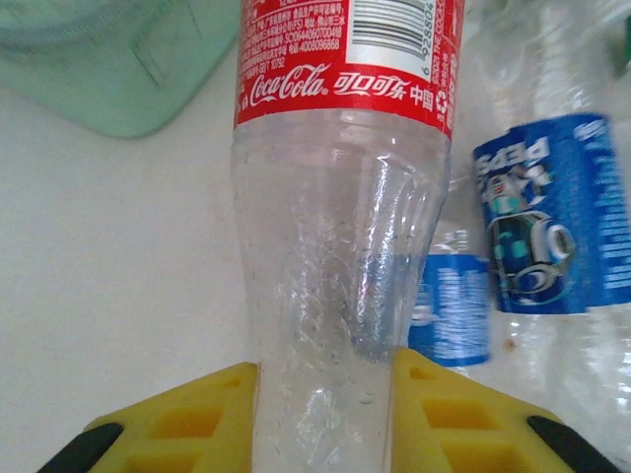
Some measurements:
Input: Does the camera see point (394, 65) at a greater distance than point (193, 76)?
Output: no
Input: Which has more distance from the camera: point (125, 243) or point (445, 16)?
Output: point (125, 243)
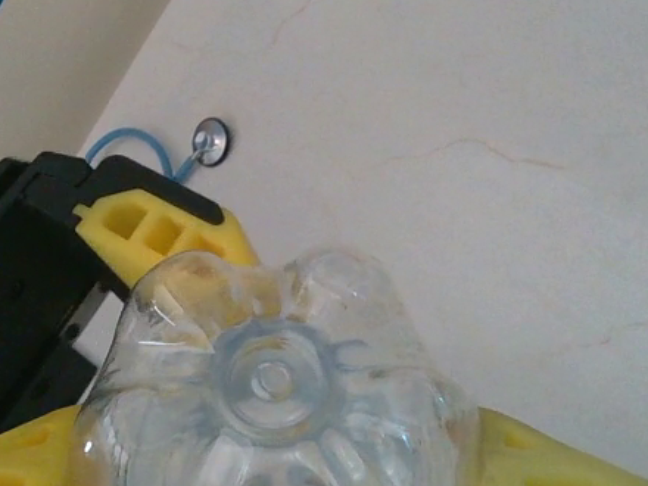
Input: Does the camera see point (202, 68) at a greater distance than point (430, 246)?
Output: yes
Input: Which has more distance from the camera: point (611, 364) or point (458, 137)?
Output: point (458, 137)
